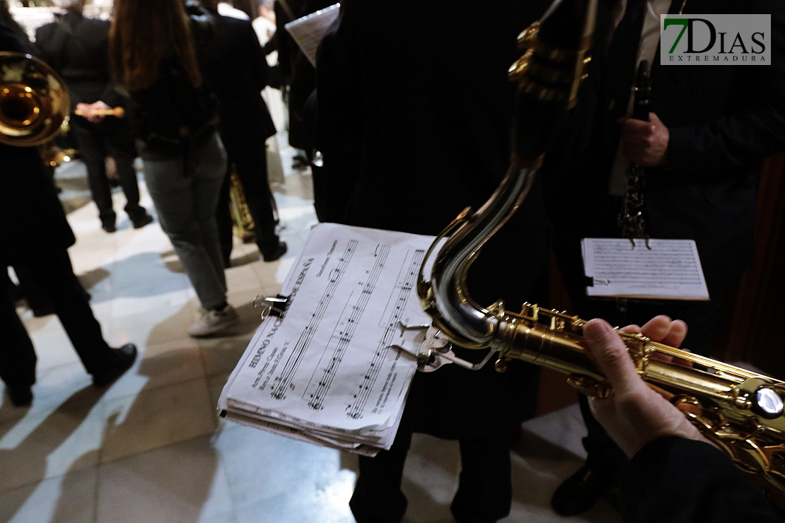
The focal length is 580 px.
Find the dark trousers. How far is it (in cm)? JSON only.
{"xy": [252, 186], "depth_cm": 278.5}
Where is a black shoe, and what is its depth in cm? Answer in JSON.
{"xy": [582, 491], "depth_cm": 160.1}
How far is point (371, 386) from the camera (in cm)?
80.7
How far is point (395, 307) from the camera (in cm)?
86.5
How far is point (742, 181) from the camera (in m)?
1.277
